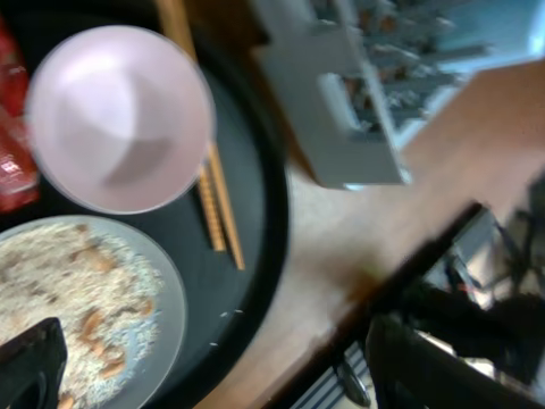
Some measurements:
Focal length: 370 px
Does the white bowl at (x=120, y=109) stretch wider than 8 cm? yes
